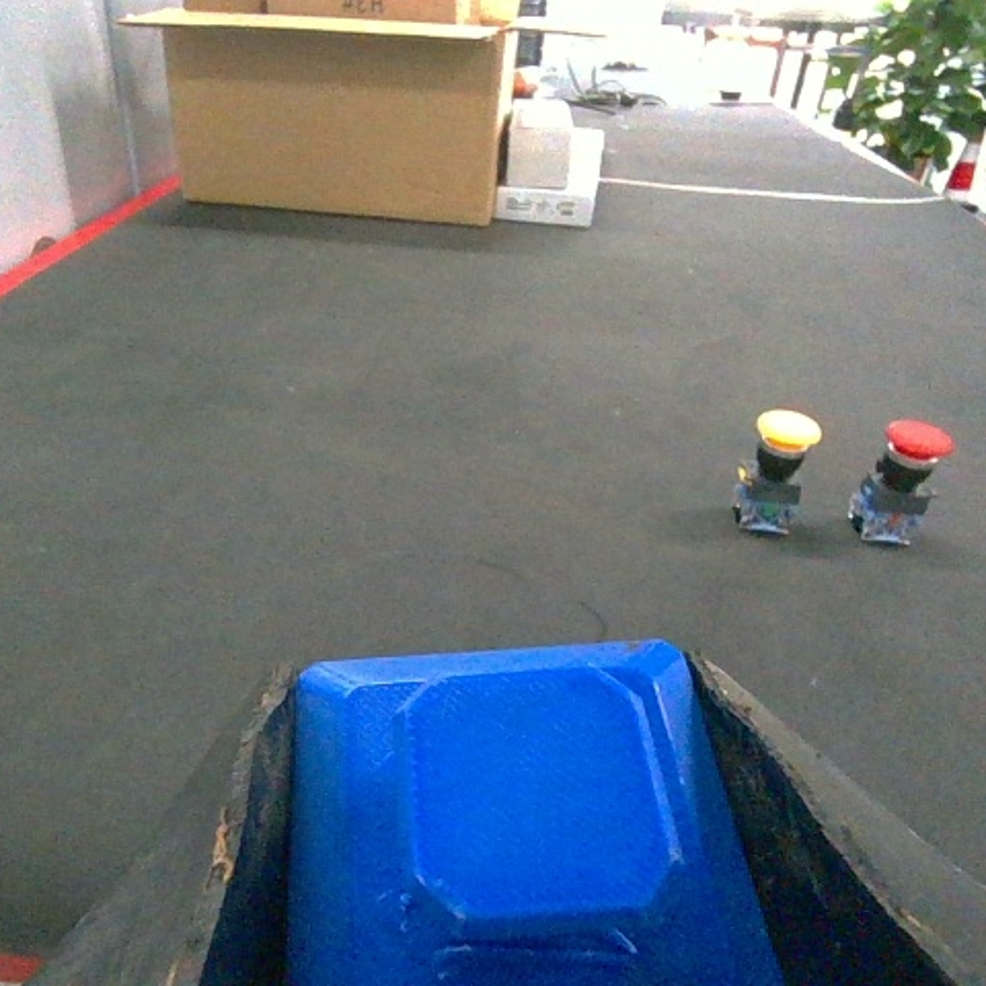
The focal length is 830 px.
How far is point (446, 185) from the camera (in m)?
1.144
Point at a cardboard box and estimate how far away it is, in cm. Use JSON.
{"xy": [555, 206], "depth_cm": 118.8}
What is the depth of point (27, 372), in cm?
75.9
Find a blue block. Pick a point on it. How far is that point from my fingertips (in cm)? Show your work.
Where the fingertips would meet: pixel (488, 702), depth ≈ 10.0 cm
Blue block: pixel (514, 820), depth ≈ 7.5 cm
Forward = object depth - fingertip depth = 7.5 - 10.0 = -2.5 cm
Right of the fingertips ≈ 0.0 cm
Down from the fingertips ≈ 0.5 cm
Straight-line distance = √(forward² + right² + down²) = √((-2.5)² + 0.0² + 0.5²) = 2.5 cm
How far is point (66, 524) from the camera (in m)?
0.563
